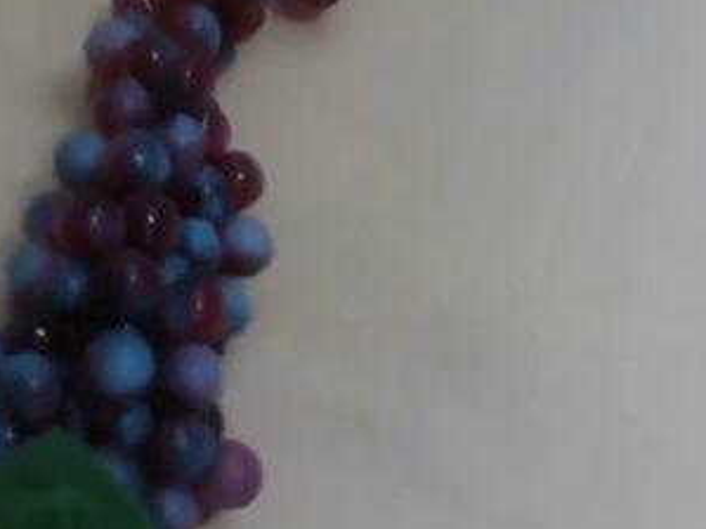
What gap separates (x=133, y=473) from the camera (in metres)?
0.37

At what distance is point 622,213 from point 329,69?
10.6 centimetres

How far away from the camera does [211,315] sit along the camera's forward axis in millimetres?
387

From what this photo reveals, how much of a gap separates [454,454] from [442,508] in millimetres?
16

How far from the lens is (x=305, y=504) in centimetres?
39.0

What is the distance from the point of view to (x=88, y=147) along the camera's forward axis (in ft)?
1.37

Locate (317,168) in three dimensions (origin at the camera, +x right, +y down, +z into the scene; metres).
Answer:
(-0.011, -0.030, 0.451)

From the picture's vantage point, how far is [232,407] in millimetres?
405

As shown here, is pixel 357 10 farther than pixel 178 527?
Yes

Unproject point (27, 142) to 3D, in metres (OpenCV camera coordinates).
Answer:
(-0.102, -0.038, 0.448)

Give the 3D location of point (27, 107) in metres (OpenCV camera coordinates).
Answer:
(-0.103, -0.050, 0.456)

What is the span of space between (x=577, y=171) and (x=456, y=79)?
2.02 inches

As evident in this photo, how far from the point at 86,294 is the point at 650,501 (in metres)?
0.16

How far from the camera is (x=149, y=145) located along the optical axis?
40.0 cm

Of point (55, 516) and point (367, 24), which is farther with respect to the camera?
point (367, 24)

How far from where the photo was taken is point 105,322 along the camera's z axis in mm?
383

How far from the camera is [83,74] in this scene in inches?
18.25

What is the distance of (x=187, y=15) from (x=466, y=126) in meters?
0.10

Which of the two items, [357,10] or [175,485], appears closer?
[175,485]

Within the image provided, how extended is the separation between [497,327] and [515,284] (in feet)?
0.05

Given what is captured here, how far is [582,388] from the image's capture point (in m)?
0.41
